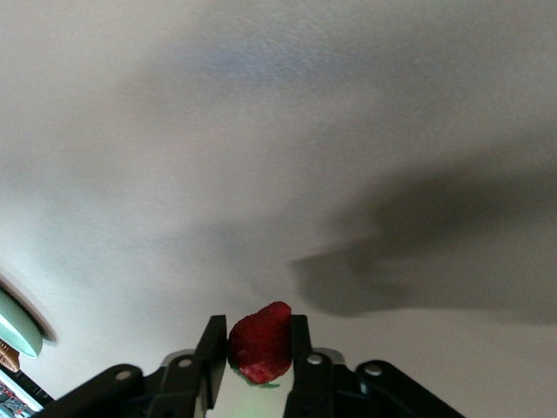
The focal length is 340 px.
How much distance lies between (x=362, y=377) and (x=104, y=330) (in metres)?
0.376

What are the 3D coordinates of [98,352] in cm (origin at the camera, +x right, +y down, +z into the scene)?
(-25.3, 19.7, 46.3)

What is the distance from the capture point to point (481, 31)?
0.086 m

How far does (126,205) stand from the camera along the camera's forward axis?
0.211 meters

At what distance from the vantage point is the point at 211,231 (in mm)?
185

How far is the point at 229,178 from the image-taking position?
0.516 feet

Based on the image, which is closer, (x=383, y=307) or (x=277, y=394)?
(x=383, y=307)

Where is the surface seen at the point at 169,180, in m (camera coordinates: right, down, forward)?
(-0.059, -0.016, 0.178)

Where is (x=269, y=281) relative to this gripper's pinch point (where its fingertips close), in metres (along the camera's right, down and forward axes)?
(0.005, -0.020, 0.023)

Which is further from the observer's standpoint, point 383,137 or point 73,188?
point 73,188

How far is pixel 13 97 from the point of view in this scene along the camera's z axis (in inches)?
7.94

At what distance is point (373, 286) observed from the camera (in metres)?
0.153

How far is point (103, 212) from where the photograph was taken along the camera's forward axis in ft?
0.755

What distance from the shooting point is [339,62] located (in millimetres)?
106

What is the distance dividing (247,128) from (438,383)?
0.156m

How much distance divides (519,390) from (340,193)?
4.67 inches

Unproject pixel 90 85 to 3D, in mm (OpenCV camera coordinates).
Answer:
(-93, -61, 164)

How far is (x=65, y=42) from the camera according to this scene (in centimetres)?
15.6

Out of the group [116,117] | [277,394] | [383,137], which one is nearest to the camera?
[383,137]

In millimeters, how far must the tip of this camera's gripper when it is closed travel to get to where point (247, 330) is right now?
17

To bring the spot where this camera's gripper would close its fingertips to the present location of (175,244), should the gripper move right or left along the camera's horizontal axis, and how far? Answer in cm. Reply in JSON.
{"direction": "left", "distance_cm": 5.5}

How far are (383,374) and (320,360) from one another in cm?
2.1

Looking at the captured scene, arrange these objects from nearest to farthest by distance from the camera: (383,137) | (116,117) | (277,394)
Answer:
1. (383,137)
2. (116,117)
3. (277,394)

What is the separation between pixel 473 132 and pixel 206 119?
0.330ft

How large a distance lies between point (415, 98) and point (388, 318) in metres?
0.103

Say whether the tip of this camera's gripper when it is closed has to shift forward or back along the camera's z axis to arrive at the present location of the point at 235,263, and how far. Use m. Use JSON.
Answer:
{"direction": "forward", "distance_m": 0.028}

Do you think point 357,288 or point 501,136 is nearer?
point 501,136
